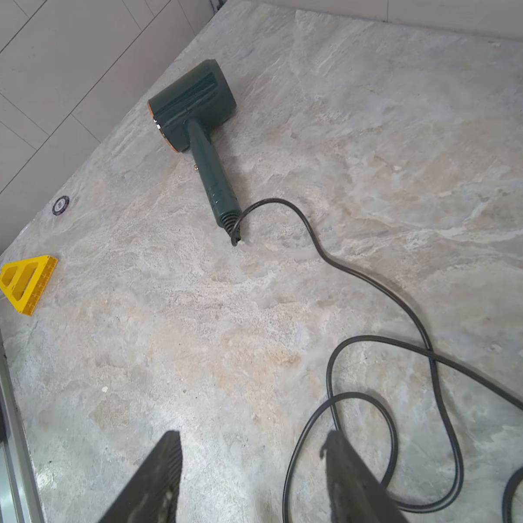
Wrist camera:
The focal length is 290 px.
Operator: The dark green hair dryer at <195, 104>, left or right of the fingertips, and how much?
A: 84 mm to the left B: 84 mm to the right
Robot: A
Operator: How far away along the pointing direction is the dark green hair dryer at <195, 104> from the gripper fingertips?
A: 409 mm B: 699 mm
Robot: A
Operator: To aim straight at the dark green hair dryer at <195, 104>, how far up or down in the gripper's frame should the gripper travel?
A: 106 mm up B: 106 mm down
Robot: A
